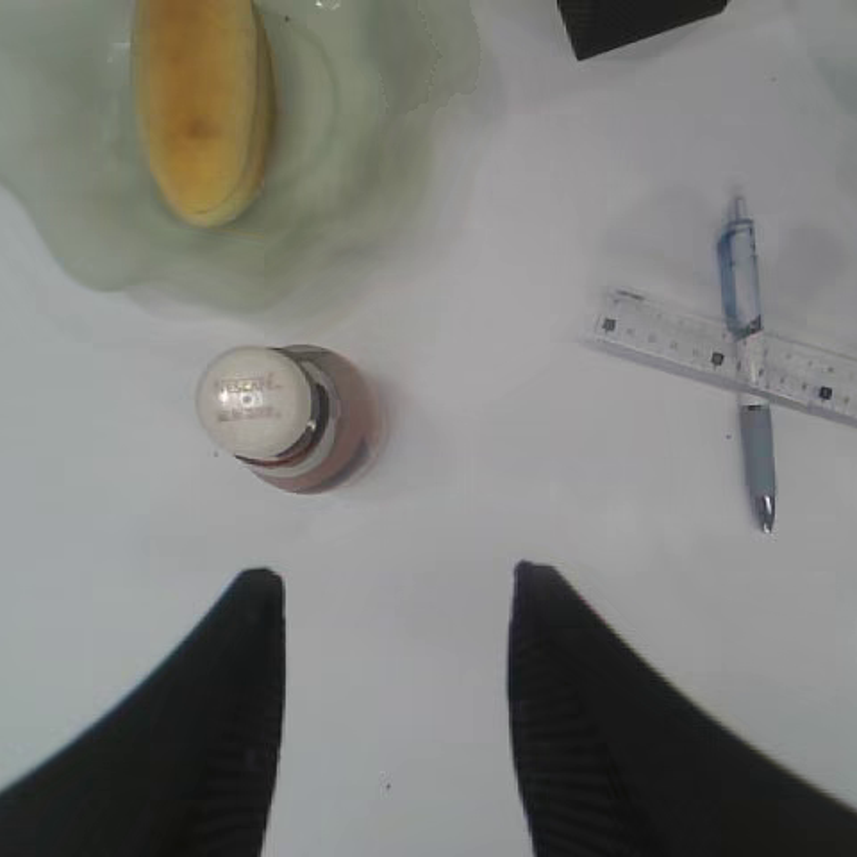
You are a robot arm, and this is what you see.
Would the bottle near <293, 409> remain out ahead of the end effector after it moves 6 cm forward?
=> yes
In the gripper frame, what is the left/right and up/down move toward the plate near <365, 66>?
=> left by 1.1 cm; up by 7.0 cm
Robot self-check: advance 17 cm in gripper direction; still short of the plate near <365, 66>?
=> yes
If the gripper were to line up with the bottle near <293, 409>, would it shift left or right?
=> left
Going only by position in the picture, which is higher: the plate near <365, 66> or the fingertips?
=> the plate near <365, 66>
